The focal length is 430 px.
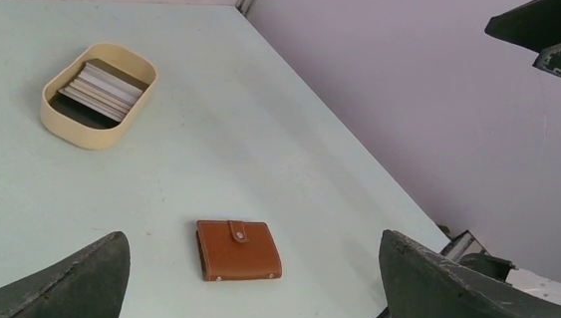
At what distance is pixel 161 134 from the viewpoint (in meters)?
0.615

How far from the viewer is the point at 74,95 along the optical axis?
544mm

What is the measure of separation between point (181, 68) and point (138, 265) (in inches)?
15.66

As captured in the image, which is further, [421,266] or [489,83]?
[489,83]

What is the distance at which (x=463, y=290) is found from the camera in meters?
0.091

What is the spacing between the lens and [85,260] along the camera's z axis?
108mm

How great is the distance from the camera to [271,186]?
2.164ft

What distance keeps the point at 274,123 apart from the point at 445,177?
365 mm

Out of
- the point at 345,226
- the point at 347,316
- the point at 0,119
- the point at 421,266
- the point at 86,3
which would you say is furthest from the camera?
the point at 86,3

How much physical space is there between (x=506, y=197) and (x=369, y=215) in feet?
0.907

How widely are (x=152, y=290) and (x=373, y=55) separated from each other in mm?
661

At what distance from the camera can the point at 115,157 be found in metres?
0.547

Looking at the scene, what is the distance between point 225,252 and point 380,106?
0.540 meters

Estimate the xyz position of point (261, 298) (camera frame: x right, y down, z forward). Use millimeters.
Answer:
(-24, 172, 515)

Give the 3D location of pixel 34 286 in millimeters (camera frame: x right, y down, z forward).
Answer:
(-54, 28, 90)

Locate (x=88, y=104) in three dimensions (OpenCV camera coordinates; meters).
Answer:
(-0.249, -0.071, 0.547)

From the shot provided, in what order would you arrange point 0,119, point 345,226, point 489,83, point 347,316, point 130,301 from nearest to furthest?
point 130,301
point 0,119
point 347,316
point 345,226
point 489,83

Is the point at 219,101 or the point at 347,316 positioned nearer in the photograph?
the point at 347,316

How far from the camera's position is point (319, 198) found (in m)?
0.698

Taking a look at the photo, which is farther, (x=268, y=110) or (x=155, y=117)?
(x=268, y=110)

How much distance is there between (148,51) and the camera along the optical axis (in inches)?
28.92

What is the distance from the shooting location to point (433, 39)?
82.4 centimetres

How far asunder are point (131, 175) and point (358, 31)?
58.6cm
